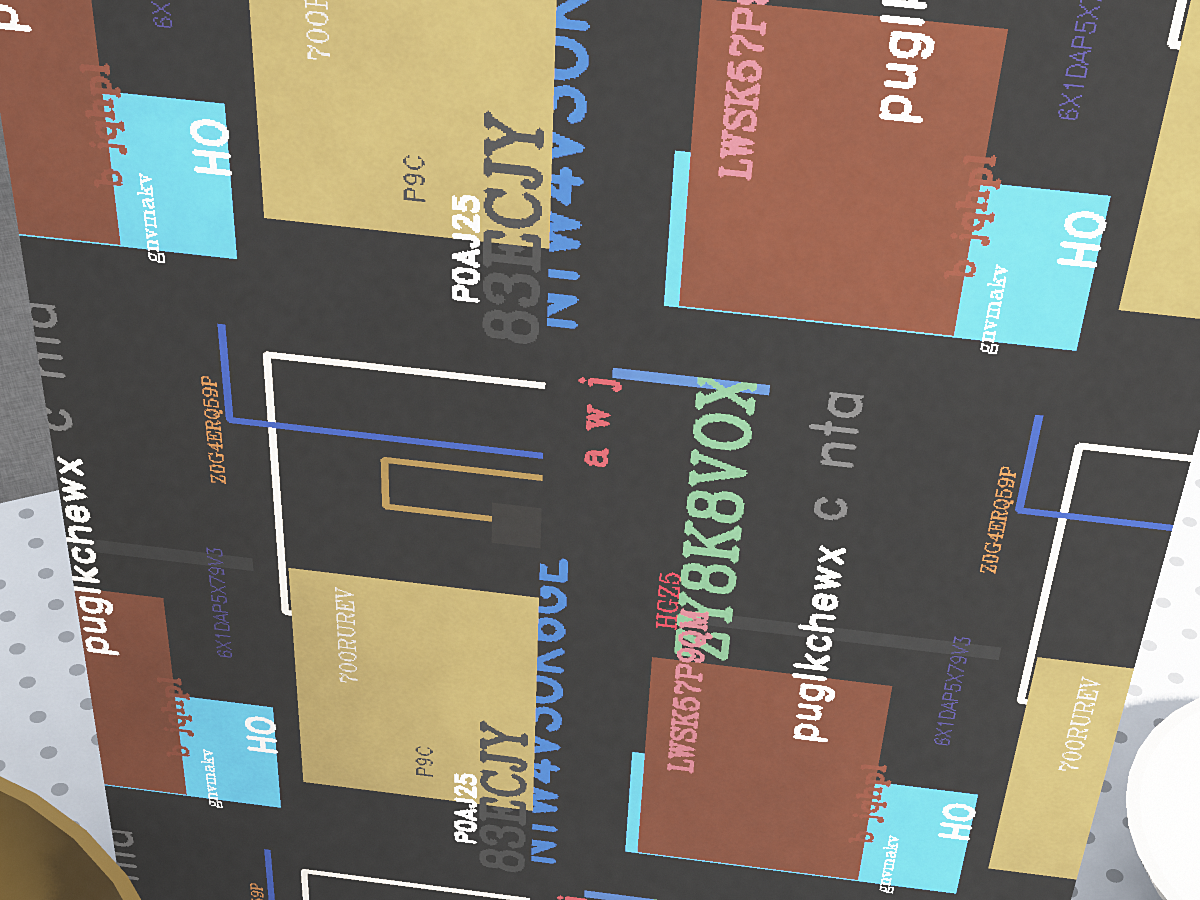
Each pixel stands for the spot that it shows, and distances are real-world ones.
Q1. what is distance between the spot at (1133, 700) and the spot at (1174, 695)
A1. 0.011 meters

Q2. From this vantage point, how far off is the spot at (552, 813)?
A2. 0.437 meters

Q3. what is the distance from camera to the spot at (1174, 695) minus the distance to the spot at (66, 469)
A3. 0.160 meters

